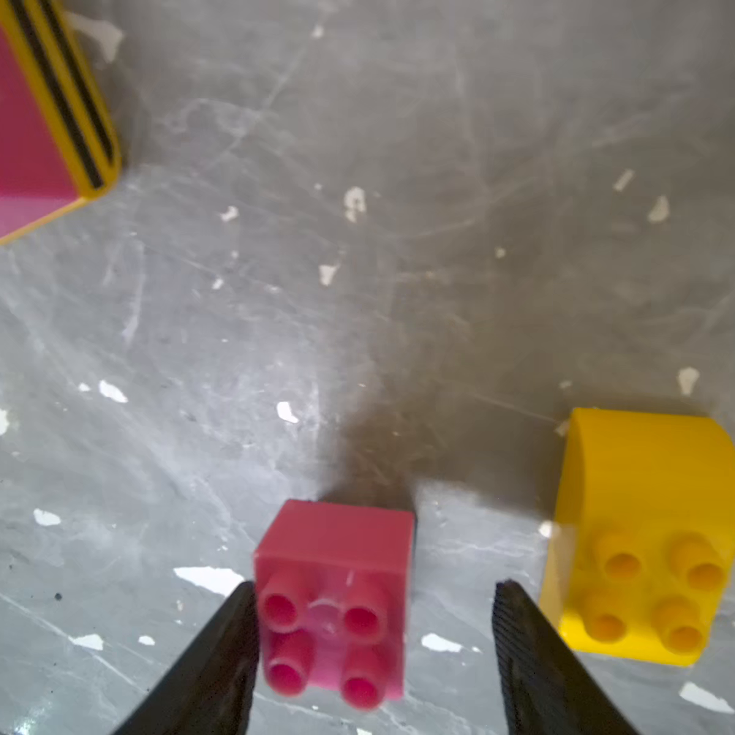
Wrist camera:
Q: how should the end effector move to reach the pink square brick at [334, 552], relative to itself
A: left by 0.3 inches, up by 0.5 inches, forward by 0.1 inches
